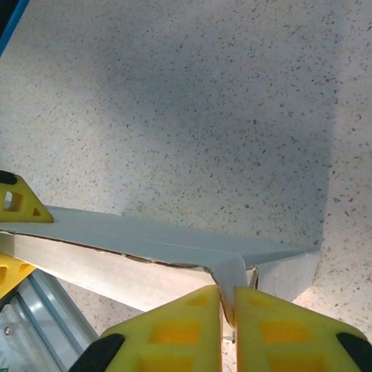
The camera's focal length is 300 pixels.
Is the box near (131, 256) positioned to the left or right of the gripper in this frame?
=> left
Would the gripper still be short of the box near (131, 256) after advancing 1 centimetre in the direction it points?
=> Yes.
